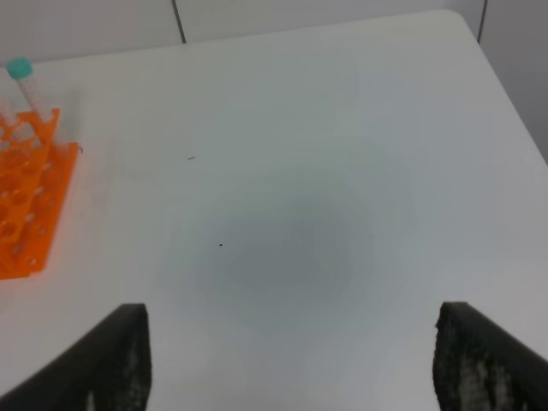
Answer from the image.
In the gripper's forward direction, the gap from the tips to the rack at <21, 214> measures 311 mm.
Relative to the end effector, the rack at <21, 214> falls on the left.
